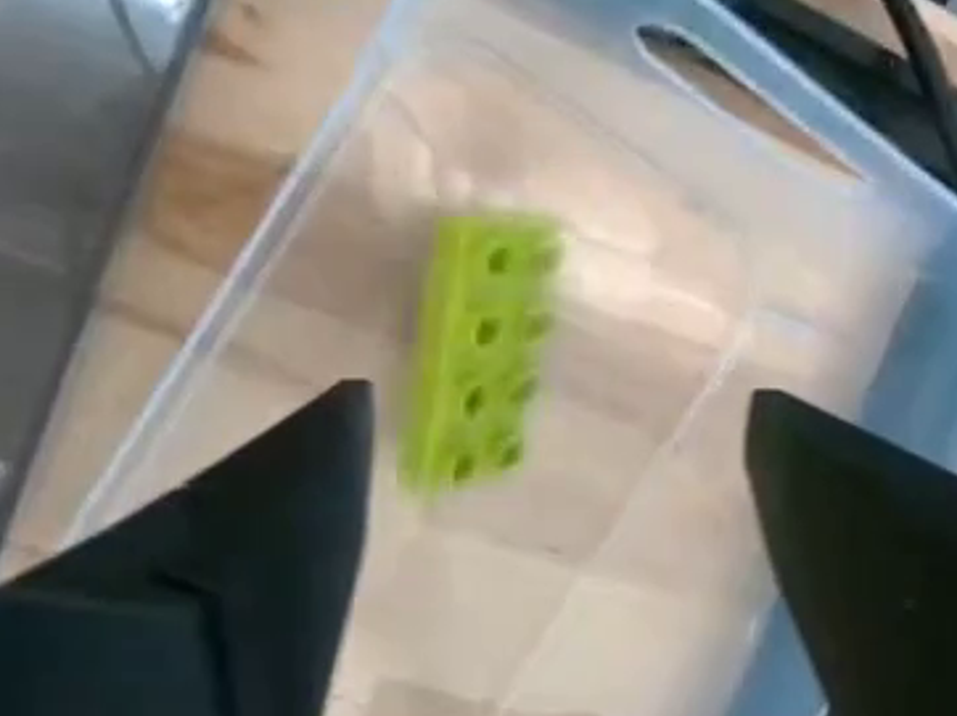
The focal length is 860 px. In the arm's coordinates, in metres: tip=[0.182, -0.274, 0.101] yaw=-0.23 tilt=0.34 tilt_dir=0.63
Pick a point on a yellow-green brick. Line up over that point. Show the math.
Yellow-green brick: at (482, 355)
Spot straight below the gripper: (442, 314)
Offset right in the image: about 0.010 m
Offset up in the image: about -0.010 m
Image right, in the arm's axes = (cos(yaw), sin(yaw)) = (cos(-0.23), sin(-0.23)) = (0.974, -0.228)
Image up, in the arm's axes = (-sin(yaw), cos(yaw)) = (0.228, 0.974)
Move = offset right * image right + offset up * image up = 0.010 * (0.974, -0.228) + (-0.010) * (0.228, 0.974) = (0.007, -0.012) m
Target = tip + move = (0.182, -0.274) + (0.007, -0.012) = (0.189, -0.286) m
Distance to move = sqrt(0.007^2 + (-0.012)^2) = 0.014 m
Already lined up (within 0.02 m)? 0.014 < 0.02, so yes
